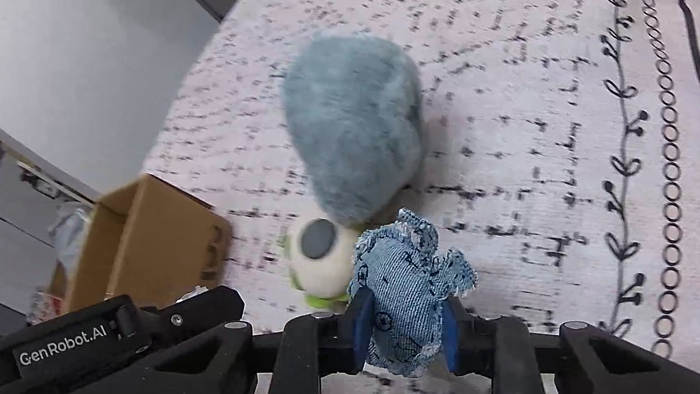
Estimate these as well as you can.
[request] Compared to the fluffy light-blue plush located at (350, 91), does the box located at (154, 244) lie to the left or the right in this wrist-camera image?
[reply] left
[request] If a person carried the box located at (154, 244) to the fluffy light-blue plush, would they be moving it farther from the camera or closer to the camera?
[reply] closer
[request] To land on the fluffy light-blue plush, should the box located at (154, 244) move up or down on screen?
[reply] up
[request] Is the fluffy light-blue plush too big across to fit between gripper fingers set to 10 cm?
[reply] No
